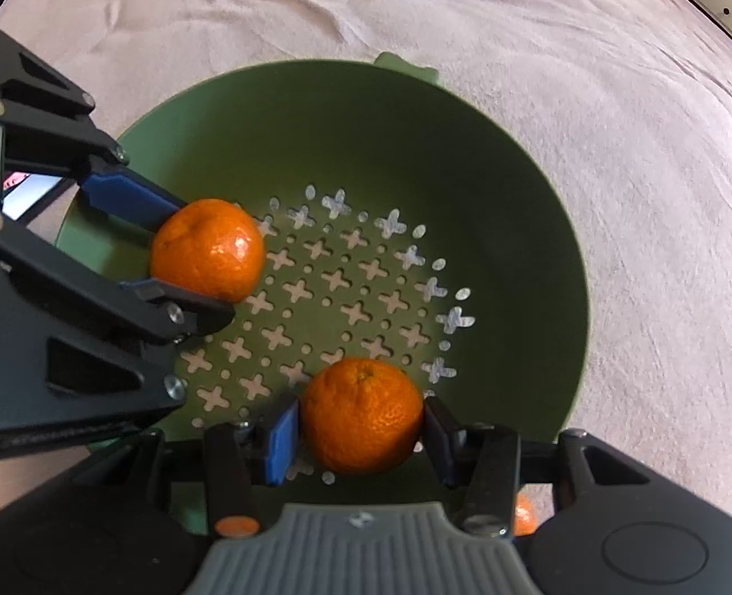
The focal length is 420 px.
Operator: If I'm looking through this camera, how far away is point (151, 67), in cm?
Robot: 27.2 centimeters
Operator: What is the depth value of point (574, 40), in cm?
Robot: 39.2 centimeters
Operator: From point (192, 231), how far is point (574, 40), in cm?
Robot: 49.0 centimeters
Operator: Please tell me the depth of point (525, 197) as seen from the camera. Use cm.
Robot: 16.7 centimeters
